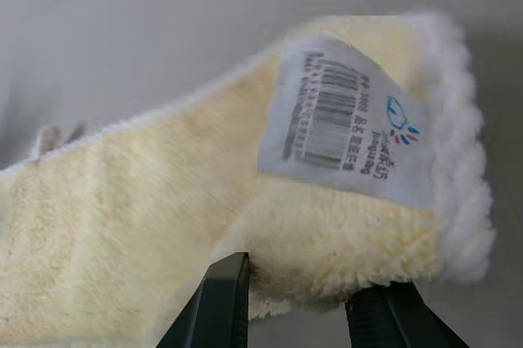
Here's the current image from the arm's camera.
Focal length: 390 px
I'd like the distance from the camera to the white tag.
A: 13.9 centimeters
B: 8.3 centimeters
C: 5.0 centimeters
B
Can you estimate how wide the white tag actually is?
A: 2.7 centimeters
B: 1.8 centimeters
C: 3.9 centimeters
C
